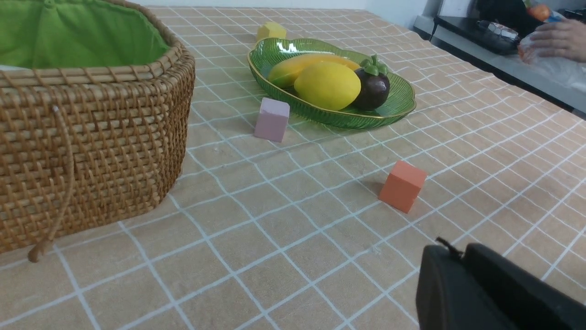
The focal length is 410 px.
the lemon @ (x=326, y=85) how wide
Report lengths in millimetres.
83 millimetres
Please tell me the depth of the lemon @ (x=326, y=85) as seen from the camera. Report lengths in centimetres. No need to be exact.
53 centimetres
